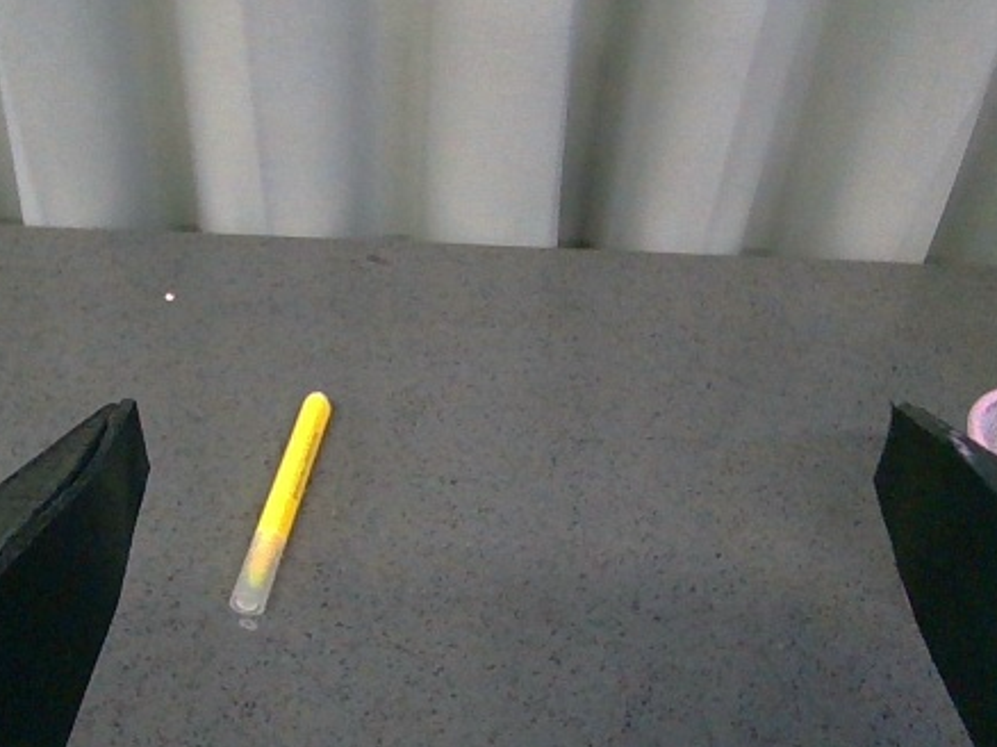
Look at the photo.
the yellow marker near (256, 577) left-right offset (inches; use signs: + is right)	-3.2
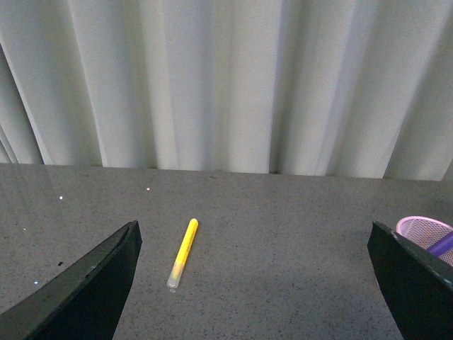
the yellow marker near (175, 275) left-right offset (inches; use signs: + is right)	-3.2
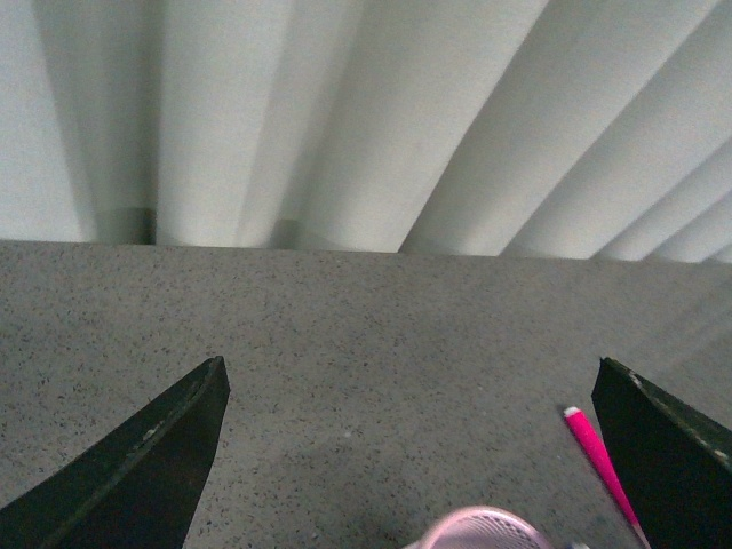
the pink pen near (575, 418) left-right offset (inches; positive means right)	7.2
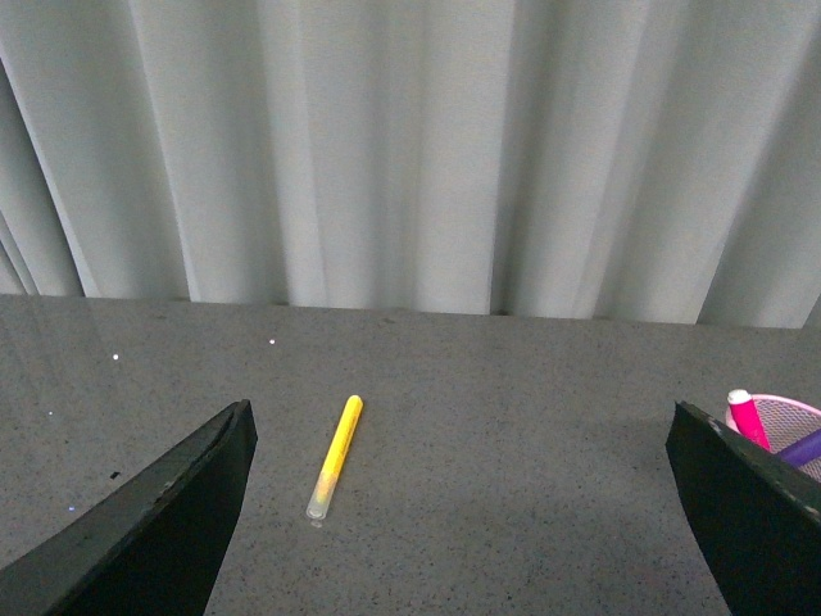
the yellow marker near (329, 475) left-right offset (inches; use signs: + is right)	-3.0
